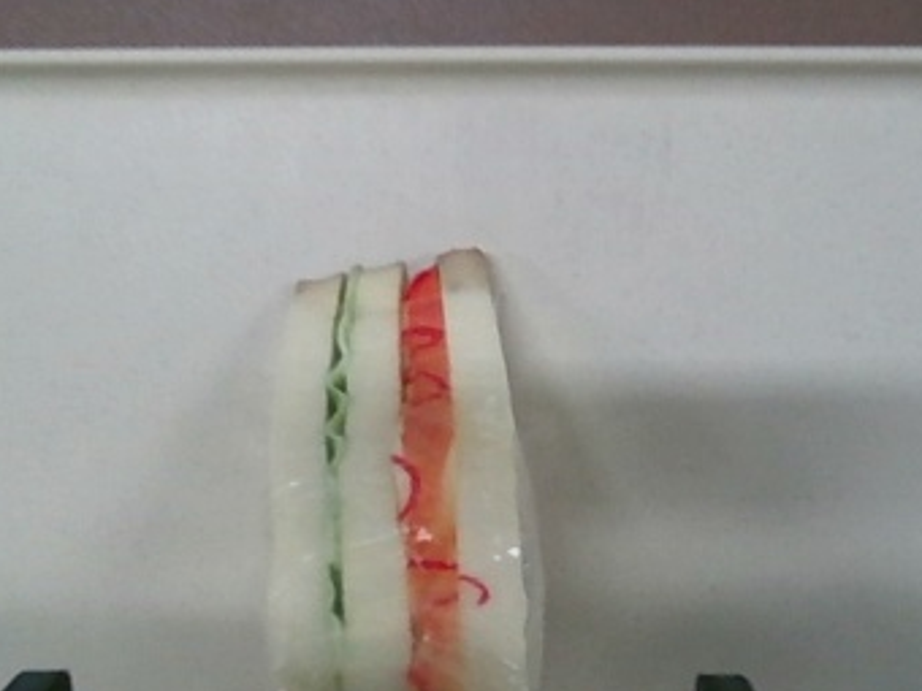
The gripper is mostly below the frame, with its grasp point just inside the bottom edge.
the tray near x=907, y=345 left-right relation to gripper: right
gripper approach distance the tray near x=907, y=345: 93 mm
